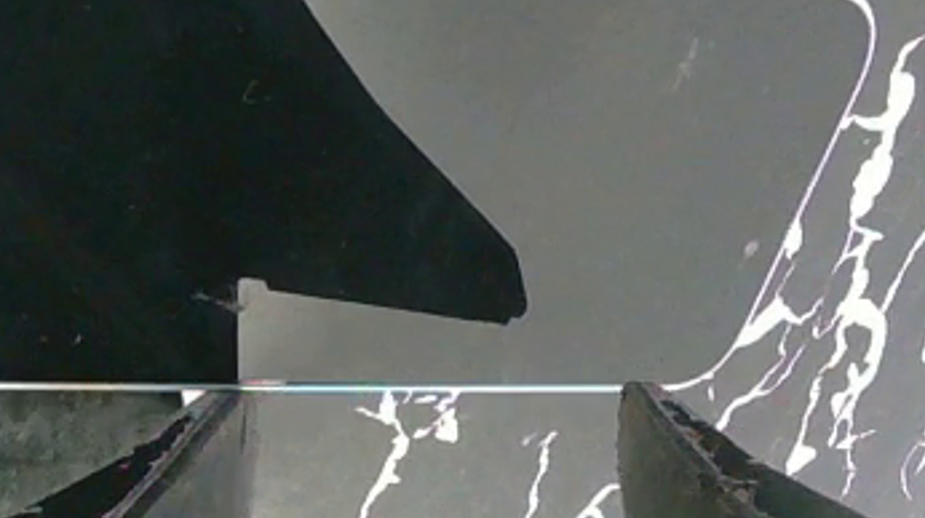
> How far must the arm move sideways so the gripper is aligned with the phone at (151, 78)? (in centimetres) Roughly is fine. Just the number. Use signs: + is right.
-3
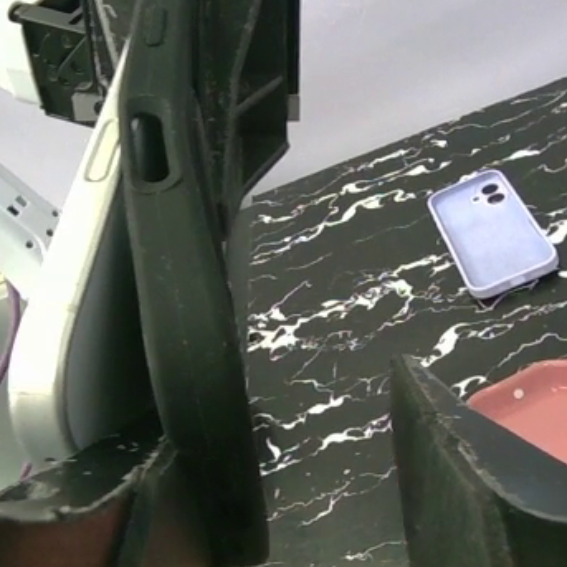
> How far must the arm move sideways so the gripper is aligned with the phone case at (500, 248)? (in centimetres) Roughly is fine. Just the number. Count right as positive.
16
